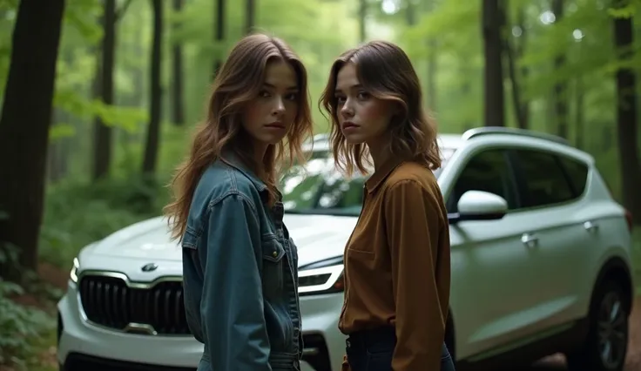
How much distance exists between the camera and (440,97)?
110ft

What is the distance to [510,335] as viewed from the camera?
5.26 m

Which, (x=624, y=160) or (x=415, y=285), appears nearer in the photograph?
(x=415, y=285)

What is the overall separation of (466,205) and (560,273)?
1.50m

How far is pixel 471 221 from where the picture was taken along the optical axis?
514 cm

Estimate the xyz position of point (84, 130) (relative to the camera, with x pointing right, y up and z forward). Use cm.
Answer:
(-1244, 292, 4097)

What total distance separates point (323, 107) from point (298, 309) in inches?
33.5

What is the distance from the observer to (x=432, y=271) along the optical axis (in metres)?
2.39

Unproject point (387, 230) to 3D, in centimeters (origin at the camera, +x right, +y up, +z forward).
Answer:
(21, -14, 247)

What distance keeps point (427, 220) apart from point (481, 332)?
9.01ft

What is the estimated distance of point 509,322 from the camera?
5246 millimetres

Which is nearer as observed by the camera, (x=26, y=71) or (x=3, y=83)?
(x=26, y=71)

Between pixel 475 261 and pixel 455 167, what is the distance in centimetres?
63

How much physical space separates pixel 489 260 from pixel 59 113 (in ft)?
113

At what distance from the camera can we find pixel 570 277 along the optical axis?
593 centimetres

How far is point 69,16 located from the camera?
34.8ft

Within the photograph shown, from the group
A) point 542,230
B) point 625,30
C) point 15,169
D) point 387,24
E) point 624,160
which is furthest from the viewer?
point 387,24

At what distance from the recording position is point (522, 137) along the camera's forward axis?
620 cm

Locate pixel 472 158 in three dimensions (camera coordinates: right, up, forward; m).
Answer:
(1.05, 0.18, 5.38)

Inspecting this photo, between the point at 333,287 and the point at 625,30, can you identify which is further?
the point at 625,30

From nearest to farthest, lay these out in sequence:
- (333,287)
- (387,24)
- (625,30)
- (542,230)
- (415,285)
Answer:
(415,285) → (333,287) → (542,230) → (625,30) → (387,24)

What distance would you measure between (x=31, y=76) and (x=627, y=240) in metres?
6.05

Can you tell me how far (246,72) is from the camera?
7.87 feet
